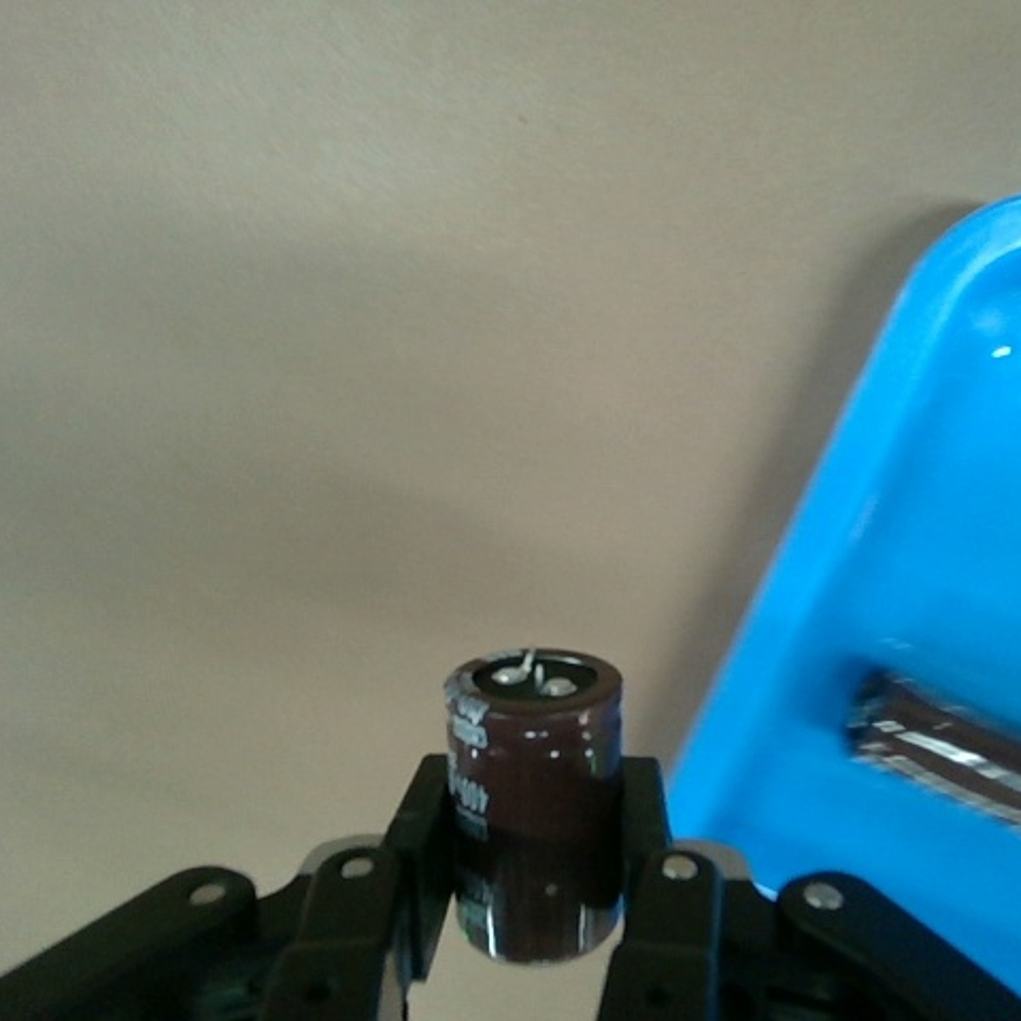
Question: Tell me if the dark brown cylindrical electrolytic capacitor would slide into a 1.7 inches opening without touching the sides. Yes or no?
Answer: Yes

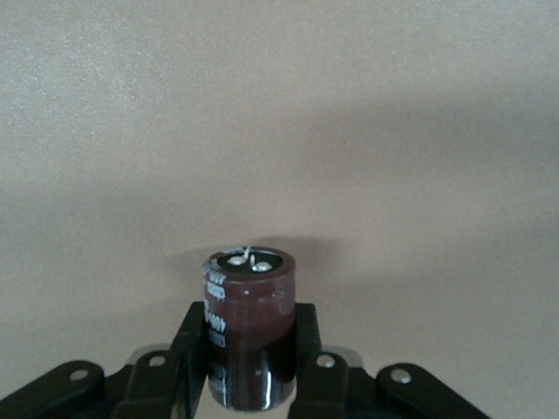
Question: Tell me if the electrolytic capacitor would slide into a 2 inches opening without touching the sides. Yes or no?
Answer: Yes

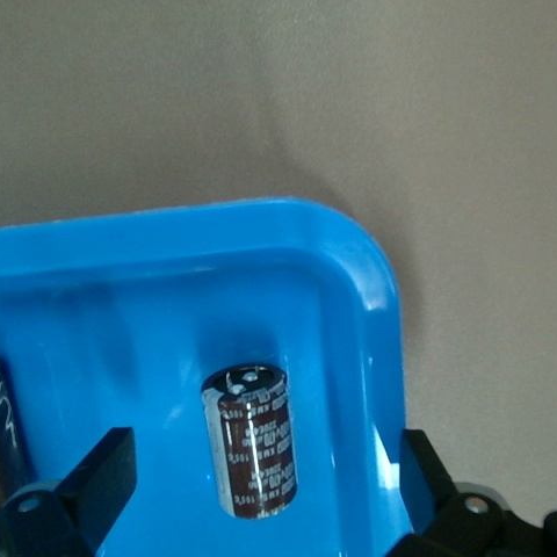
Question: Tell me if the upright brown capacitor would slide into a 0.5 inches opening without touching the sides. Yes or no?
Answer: No

